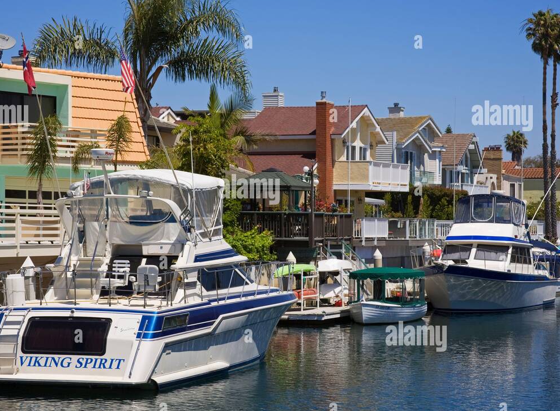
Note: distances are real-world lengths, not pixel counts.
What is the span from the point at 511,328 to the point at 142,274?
19.4m

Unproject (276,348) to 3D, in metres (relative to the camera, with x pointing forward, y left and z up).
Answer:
(28.98, 0.11, -4.50)

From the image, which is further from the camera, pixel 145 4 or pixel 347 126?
pixel 347 126

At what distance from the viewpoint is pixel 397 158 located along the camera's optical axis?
214 feet

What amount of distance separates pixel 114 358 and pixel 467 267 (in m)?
22.8

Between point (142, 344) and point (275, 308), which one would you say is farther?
point (275, 308)

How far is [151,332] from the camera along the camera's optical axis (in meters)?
20.4

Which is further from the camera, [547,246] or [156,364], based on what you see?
[547,246]

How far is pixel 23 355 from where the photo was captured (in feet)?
66.5

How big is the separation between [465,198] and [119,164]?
17.4 m

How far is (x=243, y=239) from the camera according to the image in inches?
1432

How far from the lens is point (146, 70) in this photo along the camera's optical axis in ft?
138

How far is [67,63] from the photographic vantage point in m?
41.2

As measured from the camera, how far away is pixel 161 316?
2066cm

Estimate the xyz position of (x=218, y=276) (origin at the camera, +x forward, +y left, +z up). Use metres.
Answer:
(24.05, 1.61, -1.86)

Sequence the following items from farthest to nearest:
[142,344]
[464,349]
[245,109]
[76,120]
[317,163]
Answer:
[317,163]
[245,109]
[76,120]
[464,349]
[142,344]

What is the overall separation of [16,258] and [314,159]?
1243 inches

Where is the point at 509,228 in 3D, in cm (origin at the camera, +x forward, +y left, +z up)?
(4287, -1058, -107)

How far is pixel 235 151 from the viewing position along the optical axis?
133 feet

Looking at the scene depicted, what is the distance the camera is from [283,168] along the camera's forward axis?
178 ft

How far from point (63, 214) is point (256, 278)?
18.8ft

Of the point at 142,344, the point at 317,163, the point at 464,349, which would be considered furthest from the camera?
the point at 317,163

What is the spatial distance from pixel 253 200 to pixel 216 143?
18.1 ft
